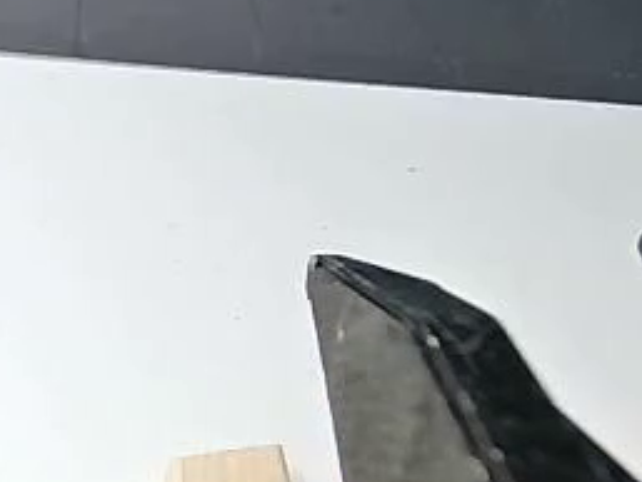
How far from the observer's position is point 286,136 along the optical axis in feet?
1.202

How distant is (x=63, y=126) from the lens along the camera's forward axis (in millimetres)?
331

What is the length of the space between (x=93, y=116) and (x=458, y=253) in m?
0.173

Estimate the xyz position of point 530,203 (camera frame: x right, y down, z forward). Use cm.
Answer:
(9.3, -1.7, 37.7)

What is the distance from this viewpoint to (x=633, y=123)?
450 mm

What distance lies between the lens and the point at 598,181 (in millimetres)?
404

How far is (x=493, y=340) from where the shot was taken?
0.072 metres

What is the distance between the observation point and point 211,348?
26.6 cm

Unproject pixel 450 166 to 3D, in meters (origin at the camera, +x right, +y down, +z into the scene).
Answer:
(0.059, -0.036, 0.383)

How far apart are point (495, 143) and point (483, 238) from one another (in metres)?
0.075

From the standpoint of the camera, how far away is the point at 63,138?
0.326 metres

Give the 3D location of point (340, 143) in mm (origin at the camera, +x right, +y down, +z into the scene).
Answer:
(9, -47, 374)

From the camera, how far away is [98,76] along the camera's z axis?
363 millimetres

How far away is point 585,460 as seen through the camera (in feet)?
0.206

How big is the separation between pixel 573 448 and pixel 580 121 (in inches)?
15.78
